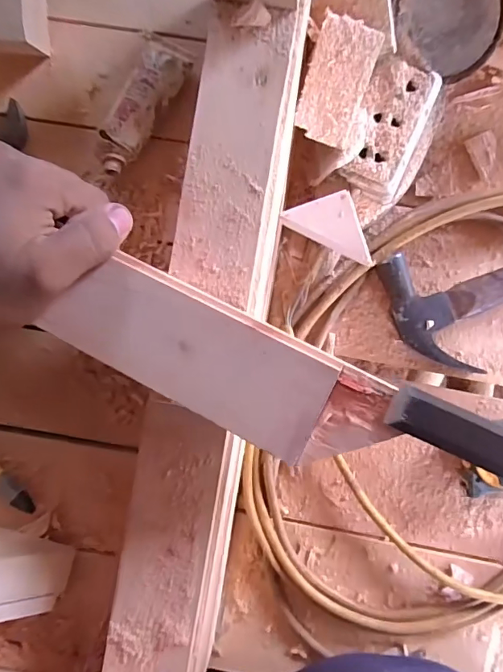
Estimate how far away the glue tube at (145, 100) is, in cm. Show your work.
Endpoints: (171, 43), (108, 173)
Actual span ≈ 10.4 cm
Apparent span = √((171 - 108)² + (173 - 43)²) = 144 px
Focal length ≈ 450 px
Depth = focal length · actual span / apparent span = 450 · 10.4 / 144 = 32.5 cm
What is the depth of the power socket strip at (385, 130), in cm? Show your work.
Endpoints: (414, 66), (364, 193)
Actual span ≈ 11.6 cm
Apparent span = √((414 - 364)² + (193 - 66)²) = 136 px
Depth = focal length · actual span / apparent span = 450 · 11.6 / 136 = 38.4 cm
